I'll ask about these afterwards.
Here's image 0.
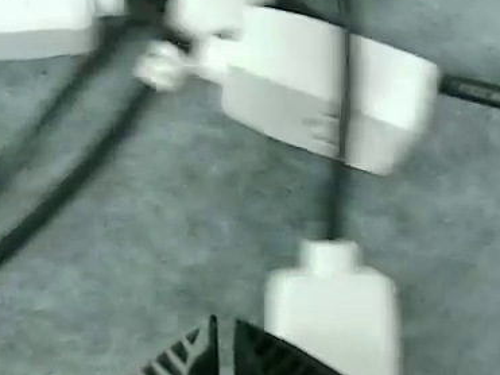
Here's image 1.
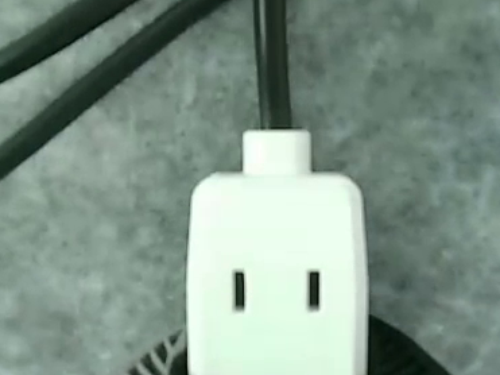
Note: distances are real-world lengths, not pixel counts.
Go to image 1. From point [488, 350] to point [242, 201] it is 7.2 centimetres.
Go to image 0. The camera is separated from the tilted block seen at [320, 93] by 15.4 centimetres.
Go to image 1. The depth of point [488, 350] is 13.3 centimetres.
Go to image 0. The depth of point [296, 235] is 16.8 centimetres.
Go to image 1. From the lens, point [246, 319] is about 10.2 centimetres away.
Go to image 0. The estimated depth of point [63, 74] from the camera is 16.6 centimetres.
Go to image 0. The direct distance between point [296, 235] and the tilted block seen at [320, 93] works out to 4.0 centimetres.
